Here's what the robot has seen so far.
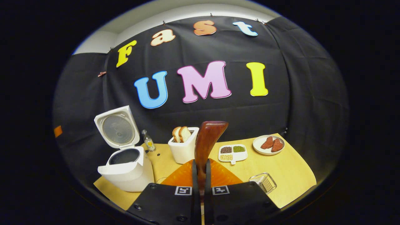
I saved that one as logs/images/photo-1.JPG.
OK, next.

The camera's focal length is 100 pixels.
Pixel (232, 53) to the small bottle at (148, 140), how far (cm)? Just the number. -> 96.4
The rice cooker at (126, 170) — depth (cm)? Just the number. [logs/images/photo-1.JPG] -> 20.8
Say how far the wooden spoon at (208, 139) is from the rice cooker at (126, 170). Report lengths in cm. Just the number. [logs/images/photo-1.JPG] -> 32.3
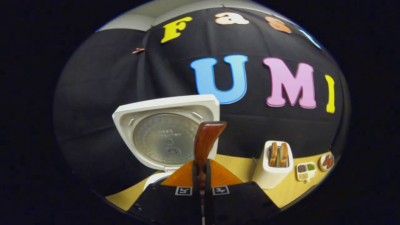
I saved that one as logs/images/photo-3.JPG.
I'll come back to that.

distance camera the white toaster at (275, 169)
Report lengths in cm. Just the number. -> 20.6
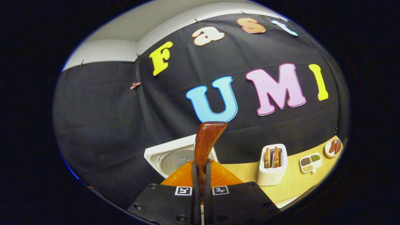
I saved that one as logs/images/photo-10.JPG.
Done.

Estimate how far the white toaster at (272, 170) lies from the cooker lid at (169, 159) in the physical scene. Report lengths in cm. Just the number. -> 39.7
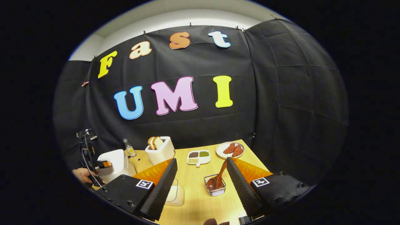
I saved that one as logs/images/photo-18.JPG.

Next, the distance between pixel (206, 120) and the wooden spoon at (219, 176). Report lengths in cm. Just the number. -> 58.7
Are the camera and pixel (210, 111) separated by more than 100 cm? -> no
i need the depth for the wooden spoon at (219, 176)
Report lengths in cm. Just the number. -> 32.6
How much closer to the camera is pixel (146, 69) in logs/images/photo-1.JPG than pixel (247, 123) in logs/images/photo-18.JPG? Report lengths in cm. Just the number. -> 24.3
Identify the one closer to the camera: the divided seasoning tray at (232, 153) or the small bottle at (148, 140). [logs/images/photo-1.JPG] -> divided seasoning tray
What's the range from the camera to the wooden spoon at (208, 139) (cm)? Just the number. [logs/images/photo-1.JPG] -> 10.5
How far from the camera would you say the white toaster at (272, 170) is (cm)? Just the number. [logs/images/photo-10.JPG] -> 25.3
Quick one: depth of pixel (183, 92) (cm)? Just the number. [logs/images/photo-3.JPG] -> 58.9
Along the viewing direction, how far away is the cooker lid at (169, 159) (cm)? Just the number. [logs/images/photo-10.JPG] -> 29.4
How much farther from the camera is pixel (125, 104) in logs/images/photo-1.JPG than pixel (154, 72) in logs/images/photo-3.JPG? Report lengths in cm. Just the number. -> 16.2
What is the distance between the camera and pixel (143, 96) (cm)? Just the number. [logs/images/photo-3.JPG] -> 60.8
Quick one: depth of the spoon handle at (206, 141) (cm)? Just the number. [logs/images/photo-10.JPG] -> 10.2
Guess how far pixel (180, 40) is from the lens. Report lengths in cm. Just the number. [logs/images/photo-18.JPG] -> 66.4
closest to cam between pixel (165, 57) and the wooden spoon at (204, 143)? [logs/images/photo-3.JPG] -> wooden spoon at (204, 143)
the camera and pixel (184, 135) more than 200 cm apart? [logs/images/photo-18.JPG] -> no
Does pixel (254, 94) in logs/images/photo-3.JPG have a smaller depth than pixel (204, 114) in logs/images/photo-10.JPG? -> yes
